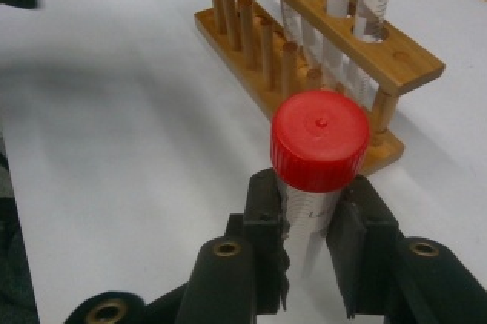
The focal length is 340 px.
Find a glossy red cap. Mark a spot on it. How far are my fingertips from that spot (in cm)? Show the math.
Where the fingertips would meet: pixel (299, 198), depth ≈ 11.2 cm
Glossy red cap: pixel (320, 125), depth ≈ 6.8 cm
Ahead = object depth - fingertip depth = 6.8 - 11.2 = -4.4 cm
Right of the fingertips ≈ 0.1 cm
Down from the fingertips ≈ -1.8 cm
Total distance = sqrt(ahead^2 + right^2 + down^2) = sqrt((-4.4)^2 + 0.1^2 + (-1.8)^2) = 4.8 cm
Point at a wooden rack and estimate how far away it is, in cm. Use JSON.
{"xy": [401, 59], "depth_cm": 18.7}
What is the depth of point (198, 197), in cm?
23.6
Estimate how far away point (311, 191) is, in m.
0.074
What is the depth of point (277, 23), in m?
0.327
